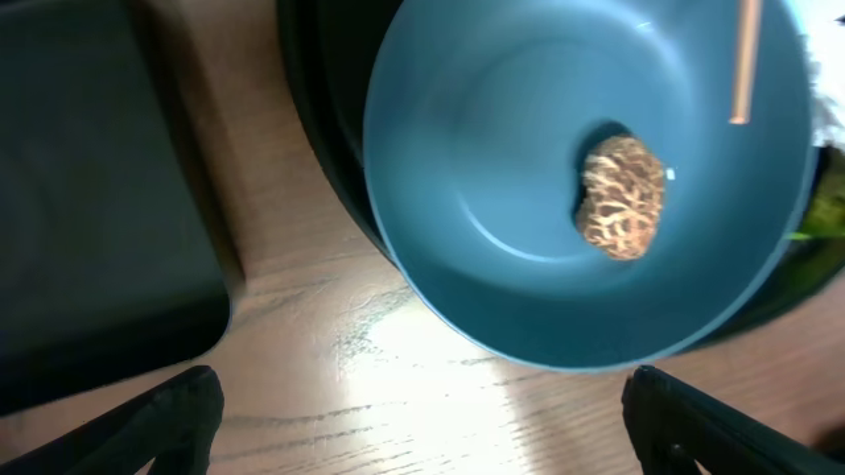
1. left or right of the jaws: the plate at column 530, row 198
Right
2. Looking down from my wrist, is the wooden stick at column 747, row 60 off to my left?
Nope
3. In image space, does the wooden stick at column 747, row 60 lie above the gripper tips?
Yep
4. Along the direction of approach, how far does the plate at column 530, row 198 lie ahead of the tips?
Roughly 0.143 metres
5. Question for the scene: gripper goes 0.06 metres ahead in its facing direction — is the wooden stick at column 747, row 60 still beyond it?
Yep
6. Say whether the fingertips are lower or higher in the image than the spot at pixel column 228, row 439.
Higher
